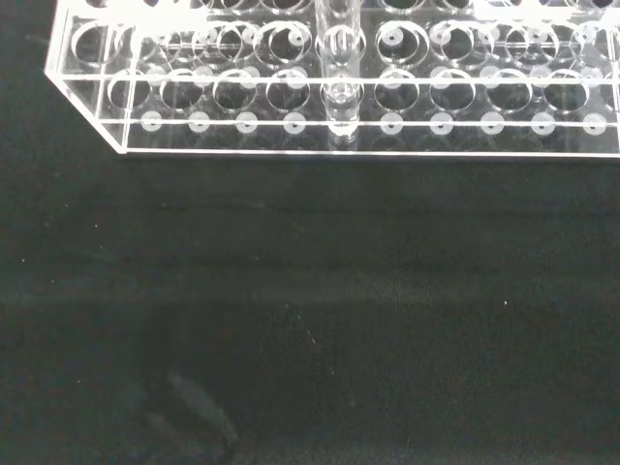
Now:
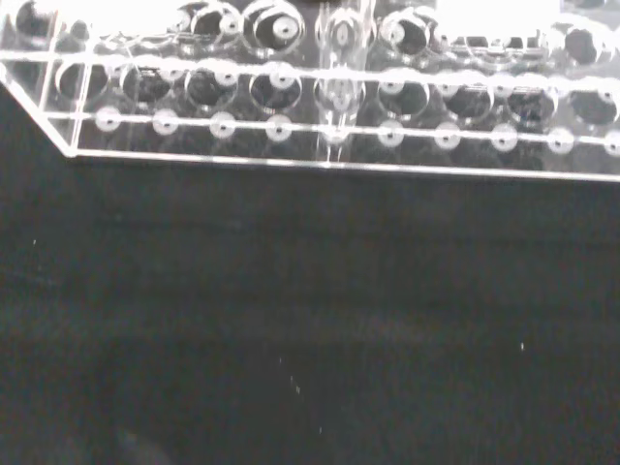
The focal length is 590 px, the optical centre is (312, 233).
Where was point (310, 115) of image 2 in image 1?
[319, 113]
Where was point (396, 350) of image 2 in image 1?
[397, 308]
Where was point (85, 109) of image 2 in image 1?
[132, 116]
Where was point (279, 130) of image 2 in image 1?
[294, 125]
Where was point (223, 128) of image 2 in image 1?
[247, 126]
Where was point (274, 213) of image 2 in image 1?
[292, 195]
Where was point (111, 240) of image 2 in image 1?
[159, 222]
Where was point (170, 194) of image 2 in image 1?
[206, 182]
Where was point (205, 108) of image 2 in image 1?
[230, 110]
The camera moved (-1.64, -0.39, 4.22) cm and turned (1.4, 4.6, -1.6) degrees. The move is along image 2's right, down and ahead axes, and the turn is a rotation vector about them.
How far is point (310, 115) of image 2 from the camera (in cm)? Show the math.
Same point in image 1: (319, 113)
Lens distortion: small
Corrected for the turn = (319, 113) rotated by (-1.4, -4.6, 1.6) degrees = (275, 127)
Parallax in x = 275 - 310 = -35 px
Pixels from centre = 275 - 312 = -37 px
Depth = (focal length * move right - pixels from centre * move ahead) / parallax = (590 * (-1.64) - (-37) * 4.22) / (-35) = (-967.6 - (-156.14)) / (-35) = -811.46 / (-35) = 23.2 cm
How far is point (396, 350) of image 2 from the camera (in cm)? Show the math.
Same point in image 1: (397, 308)
Lens distortion: small
Corrected for the turn = (397, 308) rotated by (-1.4, -4.6, 1.6) degrees = (347, 324)
Parallax in x = 347 - 396 = -49 px
Pixels from centre = 347 - 312 = 35 px
Depth = (focal length * move right - pixels from centre * move ahead) / parallax = (590 * (-1.64) - 35 * 4.22) / (-49) = (-967.6 - 147.7) / (-49) = -1115.3 / (-49) = 22.8 cm
